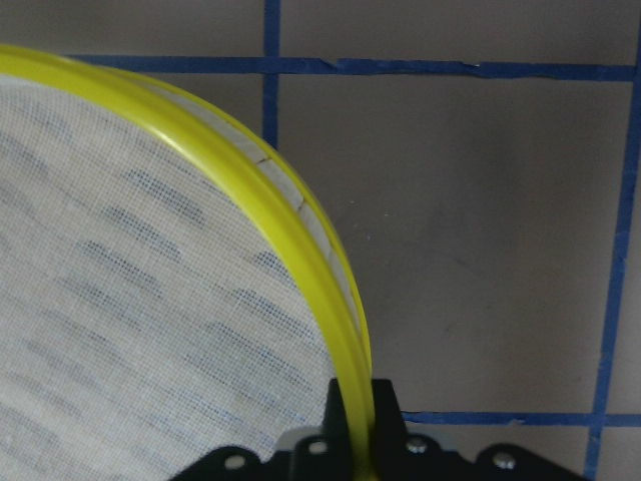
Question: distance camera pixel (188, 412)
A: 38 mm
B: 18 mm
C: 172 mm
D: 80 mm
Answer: C: 172 mm

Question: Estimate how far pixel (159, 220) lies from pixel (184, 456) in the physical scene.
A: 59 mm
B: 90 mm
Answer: B: 90 mm

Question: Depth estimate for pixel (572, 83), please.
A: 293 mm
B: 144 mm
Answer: A: 293 mm

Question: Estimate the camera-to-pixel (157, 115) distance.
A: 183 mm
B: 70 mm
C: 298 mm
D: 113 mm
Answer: D: 113 mm

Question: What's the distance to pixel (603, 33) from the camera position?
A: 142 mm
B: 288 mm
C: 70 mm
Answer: B: 288 mm

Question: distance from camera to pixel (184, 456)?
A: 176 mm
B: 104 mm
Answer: A: 176 mm

